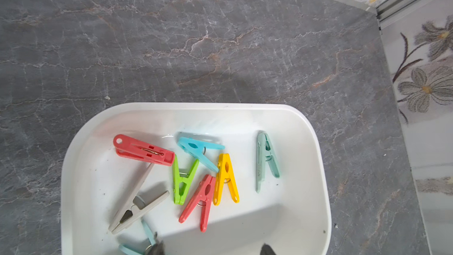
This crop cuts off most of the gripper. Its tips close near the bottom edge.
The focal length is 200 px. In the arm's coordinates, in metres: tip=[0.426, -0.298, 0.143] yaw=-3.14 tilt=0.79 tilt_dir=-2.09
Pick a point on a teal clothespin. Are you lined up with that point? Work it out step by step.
Teal clothespin: at (266, 156)
Spot straight below the gripper: (155, 214)
Gap right in the image ≈ 0.135 m
Gap up in the image ≈ 0.060 m
Image right, in the arm's axes = (cos(yaw), sin(yaw)) = (cos(-3.14), sin(-3.14)) = (-1.000, -0.002)
Image up, in the arm's axes = (-sin(yaw), cos(yaw)) = (0.002, -1.000)
Move = gap right × image right + gap up × image up = 0.135 × (-1.000, -0.002) + 0.060 × (0.002, -1.000) = (-0.135, -0.060) m
New position = tip + move = (0.426, -0.298) + (-0.135, -0.060) = (0.291, -0.358) m
Length of the move = √((-0.135)² + (-0.060)²) = 0.148 m
Lined up (within 0.02 m)? 0.148 ≥ 0.02, so no
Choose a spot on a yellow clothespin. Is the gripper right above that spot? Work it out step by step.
Yellow clothespin: at (226, 169)
Spot straight below the gripper: (155, 214)
Gap right in the image ≈ 0.078 m
Gap up in the image ≈ 0.043 m
Image right, in the arm's axes = (cos(yaw), sin(yaw)) = (cos(-3.14), sin(-3.14)) = (-1.000, -0.002)
Image up, in the arm's axes = (-sin(yaw), cos(yaw)) = (0.002, -1.000)
Move = gap right × image right + gap up × image up = 0.078 × (-1.000, -0.002) + 0.043 × (0.002, -1.000) = (-0.078, -0.043) m
New position = tip + move = (0.426, -0.298) + (-0.078, -0.043) = (0.348, -0.341) m
Length of the move = √((-0.078)² + (-0.043)²) = 0.089 m
Lined up (within 0.02 m)? 0.089 ≥ 0.02, so no
